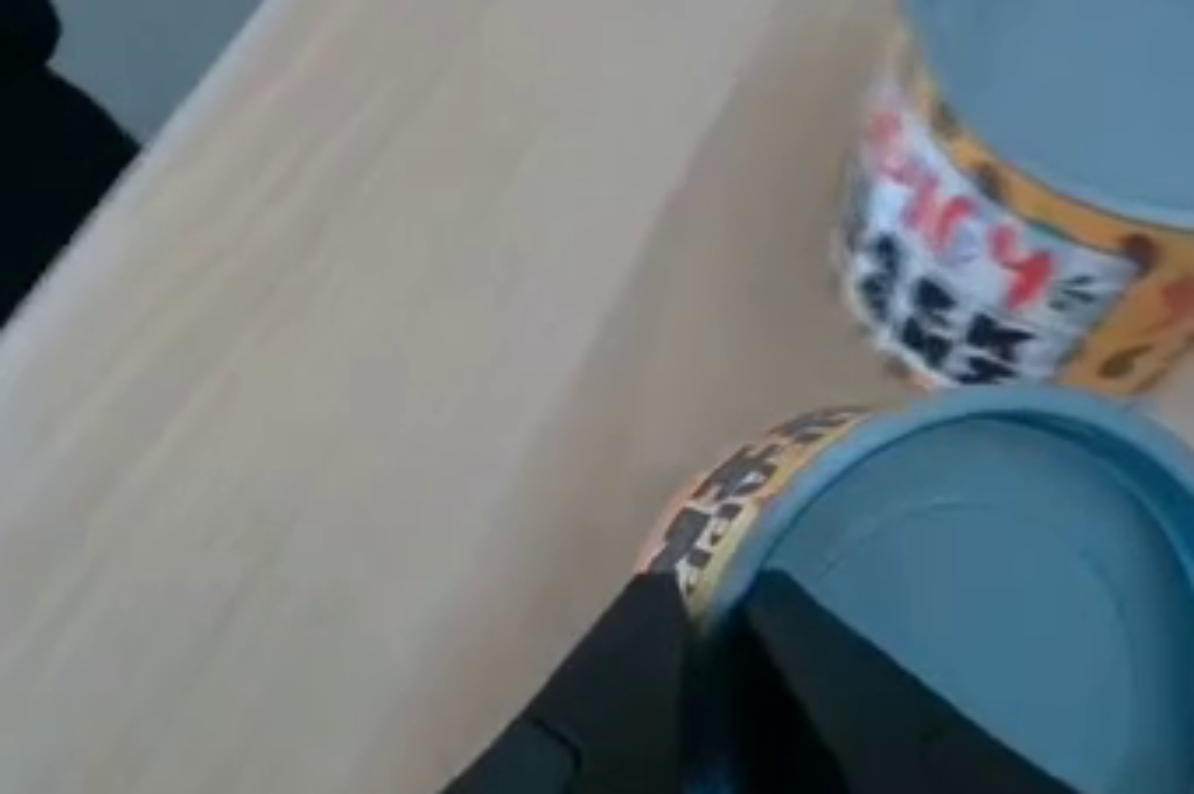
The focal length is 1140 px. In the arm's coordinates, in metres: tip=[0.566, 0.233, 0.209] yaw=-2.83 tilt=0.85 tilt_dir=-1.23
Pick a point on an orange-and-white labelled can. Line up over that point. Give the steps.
Orange-and-white labelled can: pixel (1136, 117)
Where the gripper would land: (685, 745)
Error right in the picture ~ 0.052 m
Error up in the picture ~ 0.059 m
Picture right, in the arm's axes = (cos(yaw), sin(yaw)) = (cos(-2.83), sin(-2.83)) = (-0.952, -0.307)
Picture up, in the arm's axes = (-sin(yaw), cos(yaw)) = (0.307, -0.952)
Move = error right * picture right + error up * picture up = 0.052 * (-0.952, -0.307) + 0.059 * (0.307, -0.952) = (-0.031, -0.072) m
New position = tip + move = (0.566, 0.233) + (-0.031, -0.072) = (0.535, 0.161) m
Length of the move = sqrt((-0.031)**2 + (-0.072)**2) = 0.078 m
Lined up before moving (within 0.02 m)? 0.078 >= 0.02, so no
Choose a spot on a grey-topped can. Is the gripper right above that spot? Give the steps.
Grey-topped can: pixel (1013, 638)
Where the gripper would land: (685, 745)
Error right in the picture ~ 0.031 m
Error up in the picture ~ 0.001 m
Picture right, in the arm's axes = (cos(yaw), sin(yaw)) = (cos(-2.83), sin(-2.83)) = (-0.952, -0.307)
Picture up, in the arm's axes = (-sin(yaw), cos(yaw)) = (0.307, -0.952)
Move = error right * picture right + error up * picture up = 0.031 * (-0.952, -0.307) + 0.001 * (0.307, -0.952) = (-0.029, -0.010) m
New position = tip + move = (0.566, 0.233) + (-0.029, -0.010) = (0.537, 0.223) m
Length of the move = sqrt((-0.029)**2 + (-0.010)**2) = 0.031 m
Lined up (within 0.02 m)? 0.031 >= 0.02, so no
